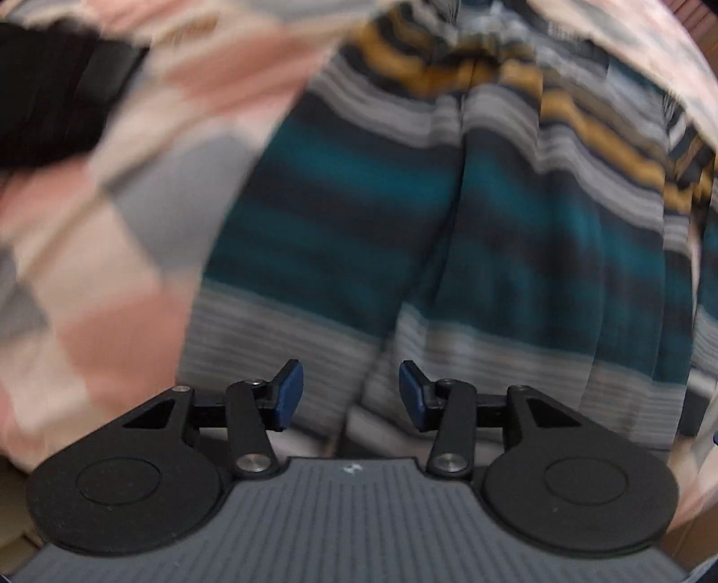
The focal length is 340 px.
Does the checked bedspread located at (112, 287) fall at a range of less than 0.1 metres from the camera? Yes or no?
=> No
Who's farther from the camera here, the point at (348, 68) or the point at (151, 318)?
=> point at (348, 68)
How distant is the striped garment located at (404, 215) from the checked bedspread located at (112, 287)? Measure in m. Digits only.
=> 0.225
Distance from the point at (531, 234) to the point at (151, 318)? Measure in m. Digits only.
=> 0.286
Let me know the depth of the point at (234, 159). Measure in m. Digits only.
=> 0.234
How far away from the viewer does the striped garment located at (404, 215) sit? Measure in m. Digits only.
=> 0.227
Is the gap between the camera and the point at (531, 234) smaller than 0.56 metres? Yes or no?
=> Yes
